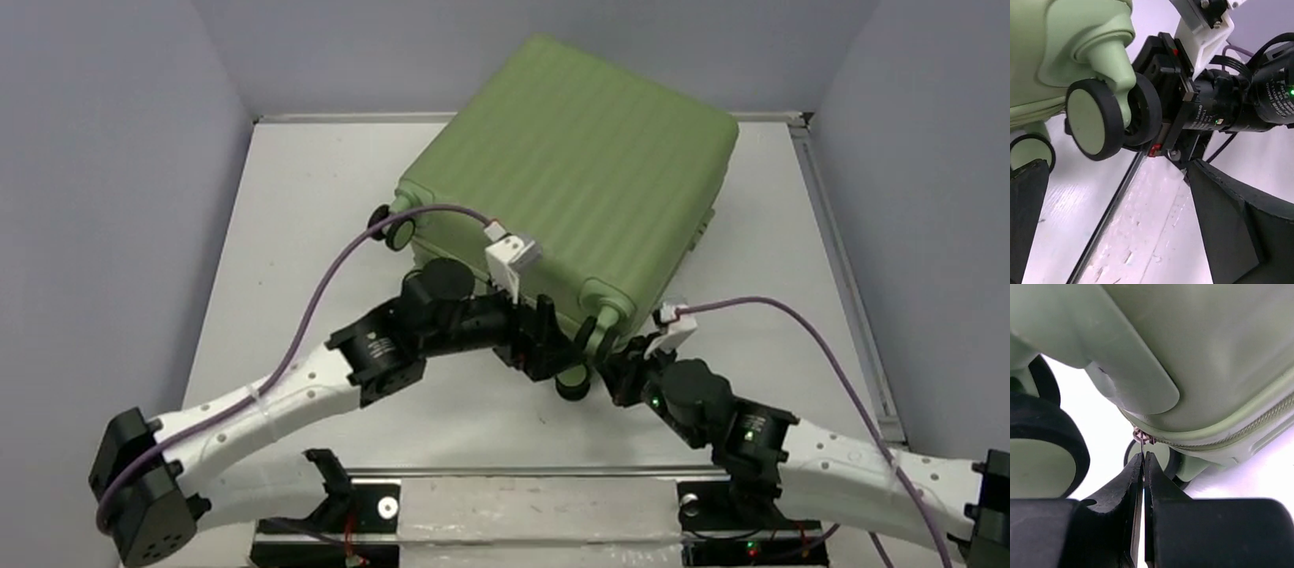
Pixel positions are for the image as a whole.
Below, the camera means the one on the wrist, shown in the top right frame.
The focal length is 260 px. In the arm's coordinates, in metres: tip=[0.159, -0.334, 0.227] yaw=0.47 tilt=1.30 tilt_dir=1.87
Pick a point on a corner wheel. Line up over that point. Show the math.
Corner wheel: at (1093, 118)
Spot straight below the gripper: (1030, 196)
Error right in the picture ≈ -0.002 m
Error up in the picture ≈ 0.037 m
Picture right, in the arm's axes = (cos(yaw), sin(yaw)) = (cos(0.47), sin(0.47)) = (0.892, 0.453)
Picture up, in the arm's axes = (-sin(yaw), cos(yaw)) = (-0.453, 0.892)
Move = error right × picture right + error up × picture up = -0.002 × (0.892, 0.453) + 0.037 × (-0.453, 0.892) = (-0.019, 0.032) m
Goal = tip + move = (0.159, -0.334) + (-0.019, 0.032) = (0.140, -0.302) m
Distance to move = √((-0.019)² + 0.032²) = 0.037 m
Lined up before moving (within 0.02 m)? 0.037 ≥ 0.02, so no
